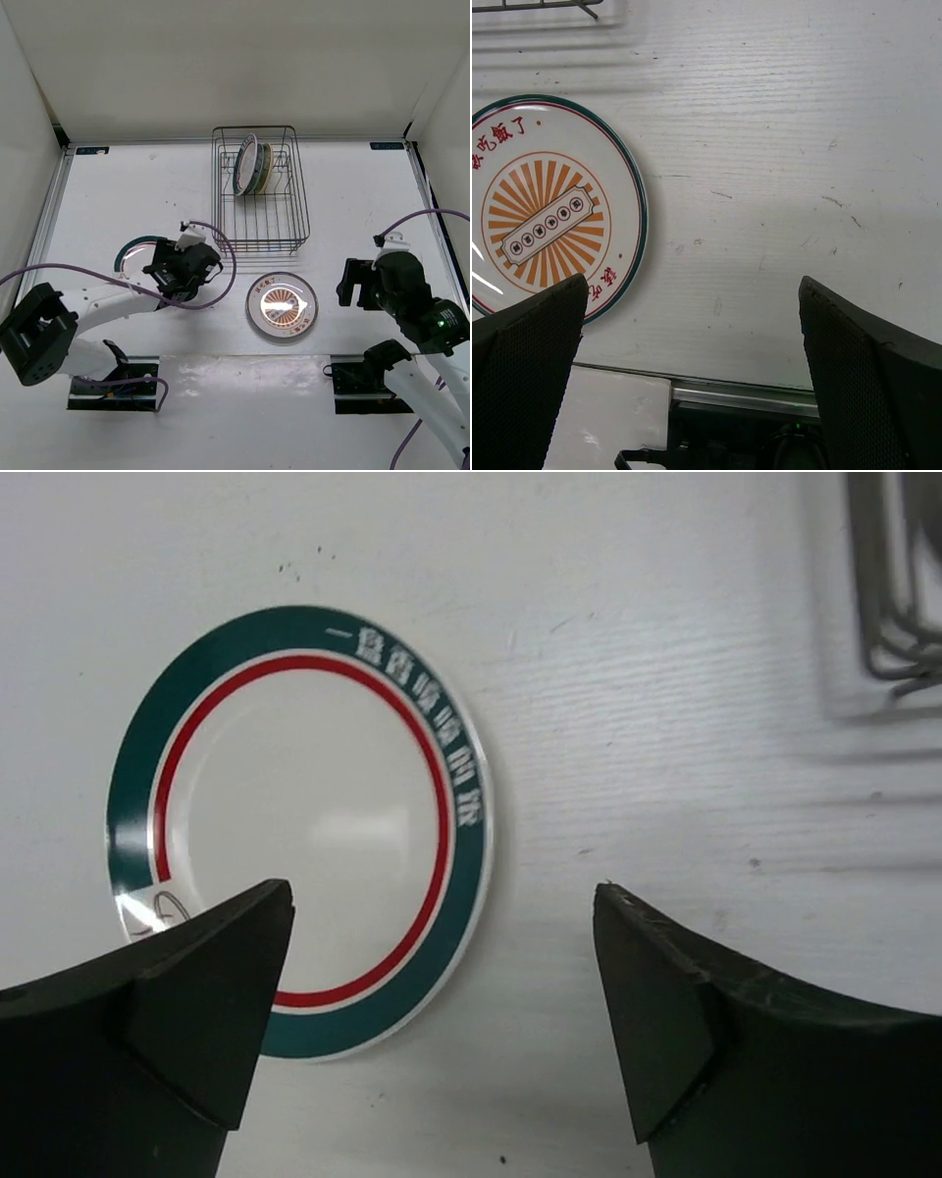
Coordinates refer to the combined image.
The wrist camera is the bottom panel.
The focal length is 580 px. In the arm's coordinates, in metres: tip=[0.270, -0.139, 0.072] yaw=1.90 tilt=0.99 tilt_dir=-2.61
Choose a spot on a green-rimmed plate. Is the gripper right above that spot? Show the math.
Green-rimmed plate: pixel (303, 819)
Going straight down, the gripper lands at: (491, 889)
Offset right in the picture ≈ -0.083 m
Offset up in the picture ≈ 0.028 m
Picture right, in the arm's axes = (cos(yaw), sin(yaw)) = (cos(1.90), sin(1.90)) = (-0.323, 0.946)
Picture up, in the arm's axes = (-sin(yaw), cos(yaw)) = (-0.946, -0.323)
Move = offset right · picture right + offset up · picture up = -0.083 · (-0.323, 0.946) + 0.028 · (-0.946, -0.323) = (0.000, -0.088) m
Goal = tip + move = (0.270, -0.139) + (0.000, -0.088) = (0.270, -0.227) m
Length of the move = √(0.000² + (-0.088)²) = 0.088 m
Lined up (within 0.02 m)? 0.088 ≥ 0.02, so no
